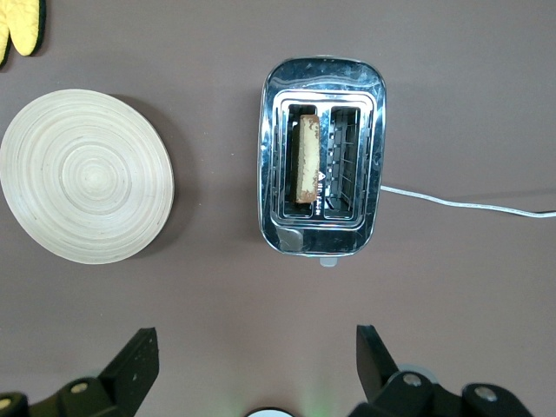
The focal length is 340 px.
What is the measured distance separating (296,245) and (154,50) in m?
0.410

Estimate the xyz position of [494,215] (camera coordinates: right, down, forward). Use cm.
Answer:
(38.9, 0.9, 60.5)

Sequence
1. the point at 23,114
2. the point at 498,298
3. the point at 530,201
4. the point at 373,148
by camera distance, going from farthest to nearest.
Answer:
the point at 498,298, the point at 530,201, the point at 23,114, the point at 373,148

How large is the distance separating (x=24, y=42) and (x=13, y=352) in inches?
23.79

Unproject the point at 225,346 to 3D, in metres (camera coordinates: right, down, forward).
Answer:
(-0.110, 0.275, 0.676)

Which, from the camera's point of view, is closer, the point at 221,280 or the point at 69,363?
the point at 221,280

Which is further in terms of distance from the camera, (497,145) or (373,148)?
(497,145)

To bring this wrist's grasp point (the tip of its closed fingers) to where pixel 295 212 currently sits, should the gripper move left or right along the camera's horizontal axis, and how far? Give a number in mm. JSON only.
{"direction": "right", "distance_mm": 31}

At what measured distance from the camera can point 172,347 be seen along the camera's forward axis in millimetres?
680

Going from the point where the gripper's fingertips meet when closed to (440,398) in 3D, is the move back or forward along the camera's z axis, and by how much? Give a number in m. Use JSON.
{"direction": "back", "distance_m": 0.063}

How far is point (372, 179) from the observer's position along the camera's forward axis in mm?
422

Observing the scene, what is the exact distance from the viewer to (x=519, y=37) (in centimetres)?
54.2

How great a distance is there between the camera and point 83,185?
1.971 feet

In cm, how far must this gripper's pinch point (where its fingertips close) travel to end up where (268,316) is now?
51.9

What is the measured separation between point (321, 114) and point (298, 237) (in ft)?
0.515

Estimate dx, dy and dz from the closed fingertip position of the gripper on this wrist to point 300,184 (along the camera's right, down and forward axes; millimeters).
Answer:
(34, -89, 229)

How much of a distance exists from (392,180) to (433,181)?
0.074m

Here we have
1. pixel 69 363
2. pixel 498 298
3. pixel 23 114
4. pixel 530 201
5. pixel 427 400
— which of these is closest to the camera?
pixel 427 400

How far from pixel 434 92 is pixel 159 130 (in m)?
0.478

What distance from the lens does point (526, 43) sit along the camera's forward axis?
54.3cm

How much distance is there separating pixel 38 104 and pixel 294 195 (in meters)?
0.465

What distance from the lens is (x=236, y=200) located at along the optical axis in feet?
2.010

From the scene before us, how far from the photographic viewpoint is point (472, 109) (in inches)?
22.33

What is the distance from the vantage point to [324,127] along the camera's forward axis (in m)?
0.407

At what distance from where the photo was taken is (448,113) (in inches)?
22.43

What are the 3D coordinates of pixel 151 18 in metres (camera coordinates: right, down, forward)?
(-0.213, -0.317, 0.551)

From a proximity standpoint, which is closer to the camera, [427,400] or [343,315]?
[427,400]
